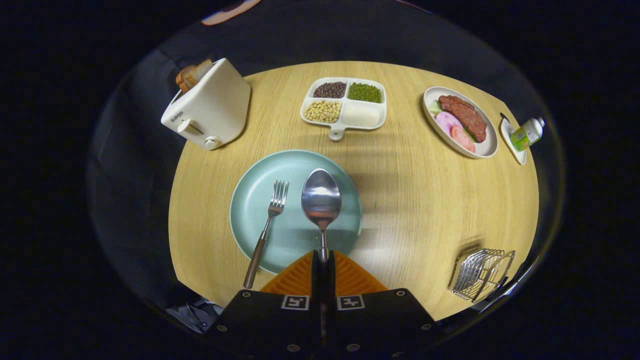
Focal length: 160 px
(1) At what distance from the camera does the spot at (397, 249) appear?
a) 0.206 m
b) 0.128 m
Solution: a
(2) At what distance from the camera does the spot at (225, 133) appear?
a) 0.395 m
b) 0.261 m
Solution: b
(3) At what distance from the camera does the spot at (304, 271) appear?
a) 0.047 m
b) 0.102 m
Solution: b
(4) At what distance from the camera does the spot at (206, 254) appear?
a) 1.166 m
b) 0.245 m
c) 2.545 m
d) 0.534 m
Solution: b
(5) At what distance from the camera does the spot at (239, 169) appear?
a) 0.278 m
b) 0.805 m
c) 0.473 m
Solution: a
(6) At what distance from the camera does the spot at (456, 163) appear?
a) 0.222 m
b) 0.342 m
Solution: a
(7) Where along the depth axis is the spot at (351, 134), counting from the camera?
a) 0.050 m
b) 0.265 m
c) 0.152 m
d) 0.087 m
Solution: b
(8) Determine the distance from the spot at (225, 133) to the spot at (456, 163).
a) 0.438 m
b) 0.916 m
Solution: a
